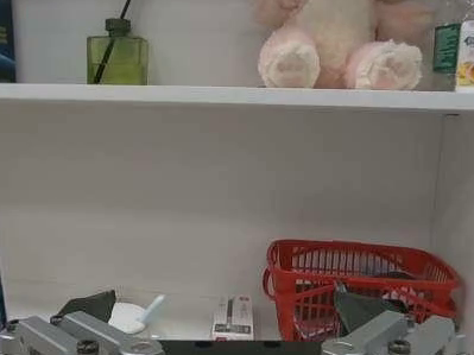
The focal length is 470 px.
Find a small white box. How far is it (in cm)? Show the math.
Position in the image: (234, 314)
Edges: (214, 318), (252, 318)
Span in the image = 252 - 214 = 38 px
Physical span ≈ 5.6 cm
Distance = focal length * physical span / span in the image = 470 * 5.6 / 38 = 69.3 cm
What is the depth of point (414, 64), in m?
0.515
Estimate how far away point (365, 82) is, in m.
0.534
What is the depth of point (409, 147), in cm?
72.7
